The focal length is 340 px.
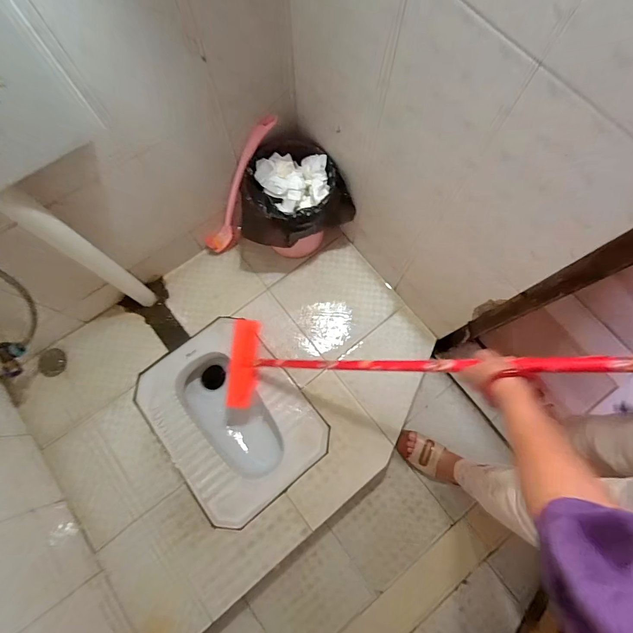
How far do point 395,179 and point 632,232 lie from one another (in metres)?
0.41

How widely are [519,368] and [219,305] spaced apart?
0.80 meters

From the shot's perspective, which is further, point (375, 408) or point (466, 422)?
point (466, 422)

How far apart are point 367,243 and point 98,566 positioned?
105.9 cm

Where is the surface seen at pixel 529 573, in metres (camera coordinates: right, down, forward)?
(0.591, 0.713, 0.945)

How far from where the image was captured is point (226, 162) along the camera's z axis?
84.4cm

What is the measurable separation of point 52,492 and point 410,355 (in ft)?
3.22

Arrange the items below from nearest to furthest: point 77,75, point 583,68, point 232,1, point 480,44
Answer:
1. point 583,68
2. point 480,44
3. point 77,75
4. point 232,1

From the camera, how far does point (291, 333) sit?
100.1 centimetres

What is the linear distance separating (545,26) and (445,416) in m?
0.95

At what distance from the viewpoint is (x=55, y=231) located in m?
0.63

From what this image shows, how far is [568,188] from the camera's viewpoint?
16.60 inches

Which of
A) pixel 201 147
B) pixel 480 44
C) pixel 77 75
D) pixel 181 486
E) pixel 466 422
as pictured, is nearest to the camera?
pixel 480 44

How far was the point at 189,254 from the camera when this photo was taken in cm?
104.4

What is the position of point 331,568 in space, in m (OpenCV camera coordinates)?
(0.044, 0.719, 0.972)

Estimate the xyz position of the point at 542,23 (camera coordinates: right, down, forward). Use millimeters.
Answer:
(225, -291, 339)

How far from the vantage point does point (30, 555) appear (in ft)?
2.29

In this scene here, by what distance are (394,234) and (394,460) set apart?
67.8 centimetres

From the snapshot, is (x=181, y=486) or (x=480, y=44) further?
(x=181, y=486)

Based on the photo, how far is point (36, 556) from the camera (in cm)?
71.0

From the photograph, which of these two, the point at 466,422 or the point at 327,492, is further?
the point at 466,422

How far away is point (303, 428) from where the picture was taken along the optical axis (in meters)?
0.94

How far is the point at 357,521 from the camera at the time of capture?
1.01 meters
